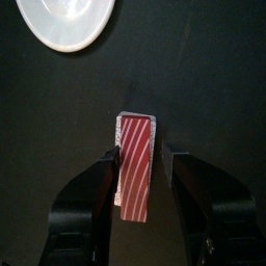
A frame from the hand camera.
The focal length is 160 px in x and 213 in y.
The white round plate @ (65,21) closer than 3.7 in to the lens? No.
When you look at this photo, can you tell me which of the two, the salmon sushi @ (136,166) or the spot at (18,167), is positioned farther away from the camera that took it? The spot at (18,167) sits farther back.
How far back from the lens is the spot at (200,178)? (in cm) I'd say 8.5 cm.
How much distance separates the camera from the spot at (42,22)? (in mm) Depth: 148 mm.
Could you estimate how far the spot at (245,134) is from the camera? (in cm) That's 14.3 cm.
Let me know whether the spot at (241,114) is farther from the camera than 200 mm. No.
